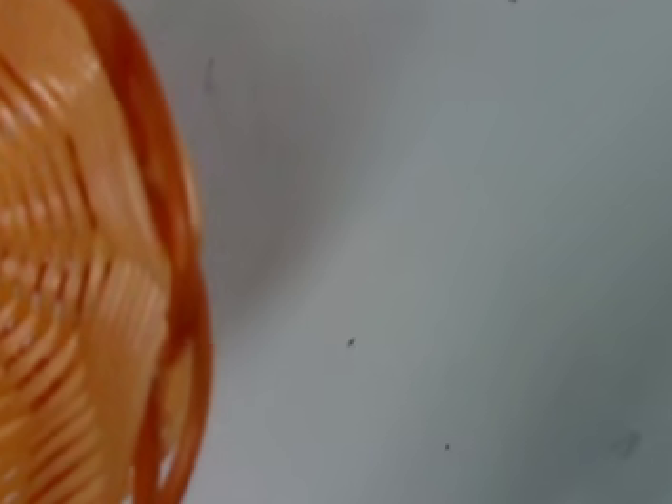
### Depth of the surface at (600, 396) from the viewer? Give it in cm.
15.2 cm

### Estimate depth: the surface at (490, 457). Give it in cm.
15.4 cm

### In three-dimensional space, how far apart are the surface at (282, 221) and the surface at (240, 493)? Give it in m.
0.037 m

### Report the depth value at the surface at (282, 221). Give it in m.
0.160 m

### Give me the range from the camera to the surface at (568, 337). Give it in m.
0.153 m

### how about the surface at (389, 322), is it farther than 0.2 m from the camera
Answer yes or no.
no

